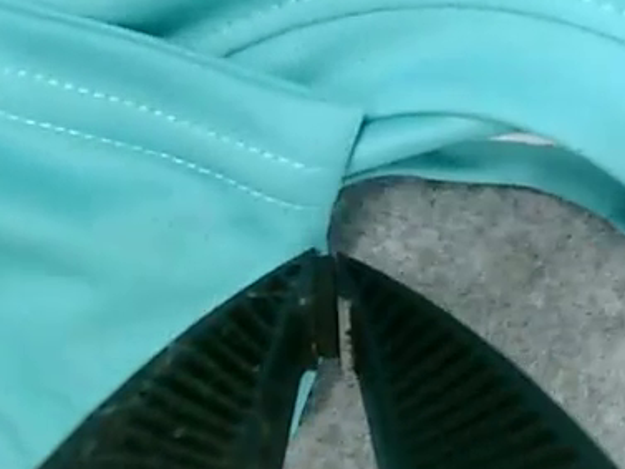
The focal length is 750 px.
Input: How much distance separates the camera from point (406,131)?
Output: Close to 12.7 cm.
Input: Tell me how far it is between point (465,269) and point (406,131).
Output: About 3.6 cm, straight-line.
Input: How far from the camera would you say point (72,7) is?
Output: Approximately 12.7 cm.
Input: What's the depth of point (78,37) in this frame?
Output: Looks like 12.8 cm.
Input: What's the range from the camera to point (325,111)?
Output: Its depth is about 12.8 cm.
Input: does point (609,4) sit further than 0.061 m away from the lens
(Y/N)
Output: Y.
